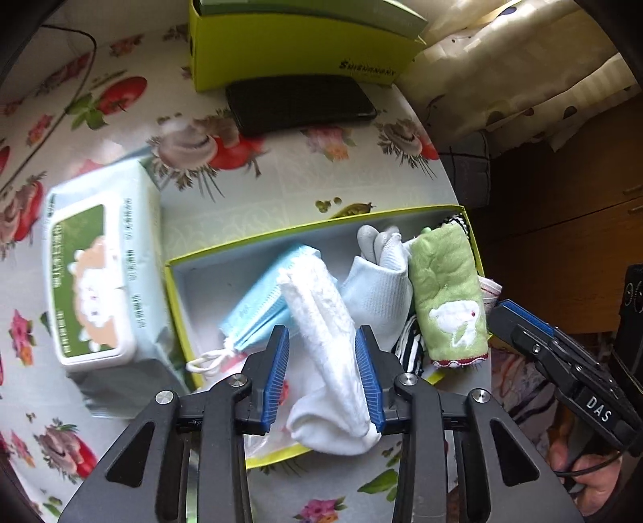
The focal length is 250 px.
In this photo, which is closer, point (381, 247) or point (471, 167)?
point (381, 247)

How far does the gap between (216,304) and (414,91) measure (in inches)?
15.39

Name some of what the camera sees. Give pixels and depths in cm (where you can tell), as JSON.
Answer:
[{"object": "green rolled towel", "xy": [446, 298], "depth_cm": 17.4}, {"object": "shallow lime-green box", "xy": [177, 290], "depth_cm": 14.2}, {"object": "white sock", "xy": [378, 290], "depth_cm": 15.8}, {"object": "white fluffy cloth", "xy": [322, 306], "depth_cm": 12.6}, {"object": "black phone", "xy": [302, 105], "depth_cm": 21.2}, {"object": "tall lime-green carton", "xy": [297, 52]}]

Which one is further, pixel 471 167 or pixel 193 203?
pixel 471 167

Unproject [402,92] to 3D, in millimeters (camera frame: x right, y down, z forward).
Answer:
(129, -279, 300)

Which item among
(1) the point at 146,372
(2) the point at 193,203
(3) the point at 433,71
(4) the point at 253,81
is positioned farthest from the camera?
(3) the point at 433,71

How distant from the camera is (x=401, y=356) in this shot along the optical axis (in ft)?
0.587

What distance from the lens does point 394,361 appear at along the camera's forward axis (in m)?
0.092

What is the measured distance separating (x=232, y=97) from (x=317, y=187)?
0.423 ft

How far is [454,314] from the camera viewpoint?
166 mm

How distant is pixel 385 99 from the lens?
27.2cm

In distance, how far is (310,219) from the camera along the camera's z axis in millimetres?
205

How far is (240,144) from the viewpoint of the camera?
0.194 m

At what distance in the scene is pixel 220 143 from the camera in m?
0.188

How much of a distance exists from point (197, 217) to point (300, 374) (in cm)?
14.5

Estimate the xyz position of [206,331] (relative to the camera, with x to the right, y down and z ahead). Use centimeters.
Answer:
(-8.2, 4.4, 16.2)

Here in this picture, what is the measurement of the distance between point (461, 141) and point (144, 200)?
677 millimetres

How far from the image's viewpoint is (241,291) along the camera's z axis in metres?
0.175
